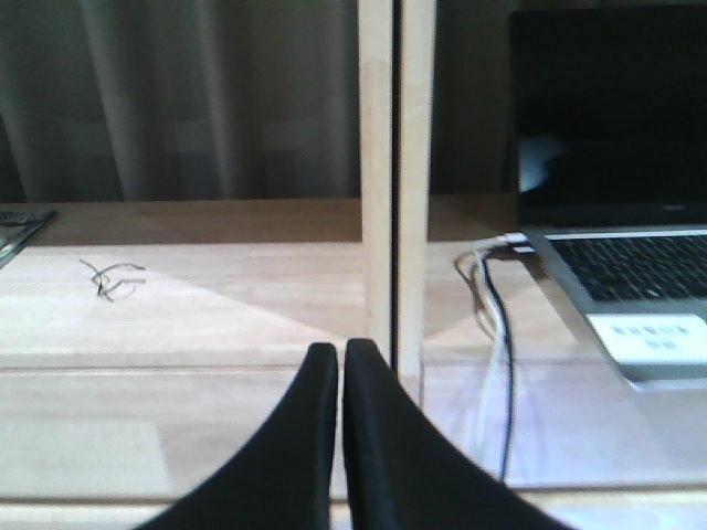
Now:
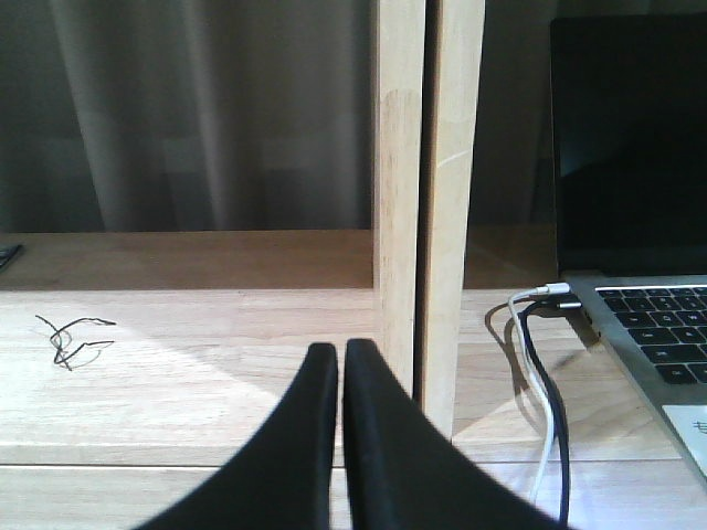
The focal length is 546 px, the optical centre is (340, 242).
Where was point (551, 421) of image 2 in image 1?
[502, 330]
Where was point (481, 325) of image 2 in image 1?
[450, 267]
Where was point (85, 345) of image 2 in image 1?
[122, 282]
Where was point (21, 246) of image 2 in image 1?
[55, 212]
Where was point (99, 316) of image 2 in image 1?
[132, 262]
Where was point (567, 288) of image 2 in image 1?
[522, 237]
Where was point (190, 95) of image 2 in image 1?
[201, 82]
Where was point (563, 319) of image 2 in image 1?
[518, 261]
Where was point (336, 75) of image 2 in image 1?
[329, 63]
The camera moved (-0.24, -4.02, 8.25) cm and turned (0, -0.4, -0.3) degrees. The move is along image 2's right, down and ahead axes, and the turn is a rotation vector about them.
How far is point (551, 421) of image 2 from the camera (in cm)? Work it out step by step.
Same point in image 1: (502, 330)
Lens distortion: small
With the camera's turn undone = (502, 330) rotated by (0, 0.4, 0.3) degrees = (506, 331)
Shift in y = 331 − 421 = -90 px
Pixels from centre = 331 − 242 = 89 px
Depth = (focal length × move down − pixels from centre × move ahead) ÷ shift = (546 × (-4.02) − 89 × 8.25) ÷ (-90) = (-2194.92 − 734.25) ÷ (-90) = -2929.17 ÷ (-90) = 32.5 cm
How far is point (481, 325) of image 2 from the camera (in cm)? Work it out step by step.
Same point in image 1: (450, 267)
Lens distortion: small
With the camera's turn undone = (450, 267) rotated by (0, 0.4, 0.3) degrees = (454, 268)
Shift in y = 268 − 325 = -57 px
Pixels from centre = 268 − 242 = 26 px
Depth = (focal length × move down − pixels from centre × move ahead) ÷ shift = (546 × (-4.02) − 26 × 8.25) ÷ (-57) = (-2194.92 − 214.5) ÷ (-57) = -2409.42 ÷ (-57) = 42.3 cm
